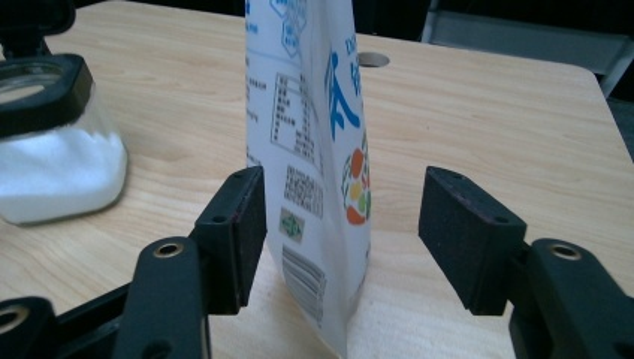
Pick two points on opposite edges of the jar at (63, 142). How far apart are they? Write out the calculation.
Physical span ≈ 10.0 cm
Edges: (63, 56), (63, 216)
Span in pixels = 216 − 56 = 160 px
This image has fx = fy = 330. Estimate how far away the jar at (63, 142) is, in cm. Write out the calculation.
Distance = focal length × physical span ÷ span in pixels = 330 × 10.0 ÷ 160 = 20.6 cm
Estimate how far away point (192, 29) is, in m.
0.493
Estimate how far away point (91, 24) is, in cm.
51.0
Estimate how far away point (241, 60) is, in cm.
40.3
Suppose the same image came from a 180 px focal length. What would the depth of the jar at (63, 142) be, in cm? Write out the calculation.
Distance = focal length × physical span ÷ span in pixels = 180 × 10.0 ÷ 160 = 11.2 cm
